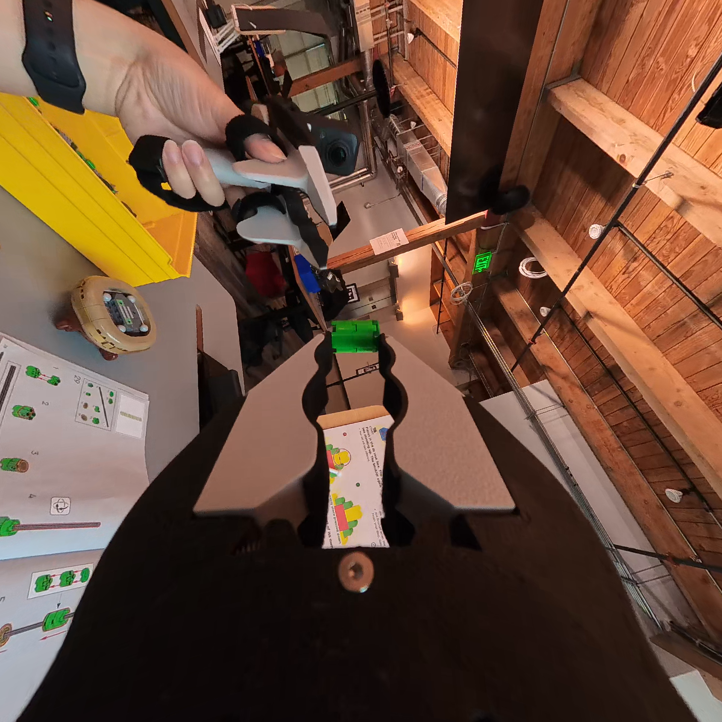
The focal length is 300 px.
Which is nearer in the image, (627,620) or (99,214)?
(627,620)

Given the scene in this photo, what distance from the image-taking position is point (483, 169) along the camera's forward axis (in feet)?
10.182

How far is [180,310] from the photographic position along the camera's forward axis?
1.957 feet

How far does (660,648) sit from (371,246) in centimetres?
531.6

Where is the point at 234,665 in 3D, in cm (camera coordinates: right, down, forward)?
(-1.7, 4.1, 4.1)

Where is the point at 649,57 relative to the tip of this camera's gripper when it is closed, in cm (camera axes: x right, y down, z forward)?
(195.5, -204.0, 189.5)

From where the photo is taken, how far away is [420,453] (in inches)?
2.98

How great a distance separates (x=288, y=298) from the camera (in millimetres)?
3199

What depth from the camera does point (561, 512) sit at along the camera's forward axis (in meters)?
0.063

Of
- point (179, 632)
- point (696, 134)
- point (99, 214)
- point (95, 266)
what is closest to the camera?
point (179, 632)

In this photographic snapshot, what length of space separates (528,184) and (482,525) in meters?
4.388

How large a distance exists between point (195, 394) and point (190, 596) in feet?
1.893

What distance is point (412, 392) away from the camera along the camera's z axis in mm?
96

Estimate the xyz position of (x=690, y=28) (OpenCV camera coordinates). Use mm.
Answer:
(1972, -1988, 1810)

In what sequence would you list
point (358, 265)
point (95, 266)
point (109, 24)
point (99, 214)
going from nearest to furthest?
point (109, 24), point (99, 214), point (95, 266), point (358, 265)

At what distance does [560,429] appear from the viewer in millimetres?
4286

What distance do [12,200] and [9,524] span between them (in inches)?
13.76

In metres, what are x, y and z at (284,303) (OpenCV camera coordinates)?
(-1.138, -0.853, 4.506)

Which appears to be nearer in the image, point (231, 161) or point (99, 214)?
point (231, 161)

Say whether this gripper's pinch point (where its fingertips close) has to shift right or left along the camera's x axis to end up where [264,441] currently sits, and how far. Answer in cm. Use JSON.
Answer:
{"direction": "left", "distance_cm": 2.4}

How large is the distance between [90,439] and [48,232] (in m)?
0.263

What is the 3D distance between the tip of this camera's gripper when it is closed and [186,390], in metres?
0.489

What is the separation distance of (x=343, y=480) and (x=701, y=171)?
118.44 inches

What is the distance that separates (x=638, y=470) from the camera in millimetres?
3389

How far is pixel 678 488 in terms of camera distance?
2.984 meters

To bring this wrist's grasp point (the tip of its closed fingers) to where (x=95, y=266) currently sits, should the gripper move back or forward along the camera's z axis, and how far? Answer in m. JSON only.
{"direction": "forward", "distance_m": 0.274}

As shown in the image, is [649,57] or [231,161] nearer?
[231,161]
